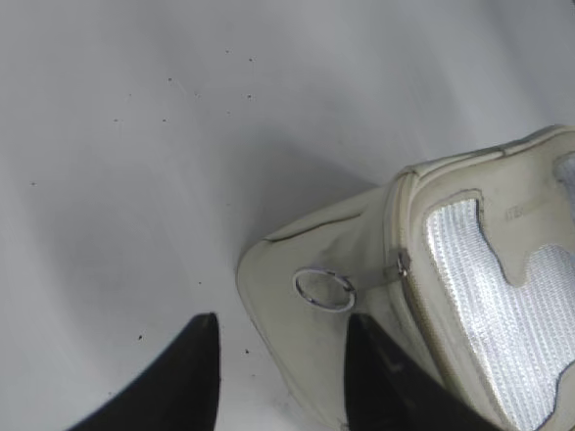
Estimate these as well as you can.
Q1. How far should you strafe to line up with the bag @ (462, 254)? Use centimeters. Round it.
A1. right by 8

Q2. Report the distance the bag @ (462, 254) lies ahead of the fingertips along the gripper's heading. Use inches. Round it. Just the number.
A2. 4

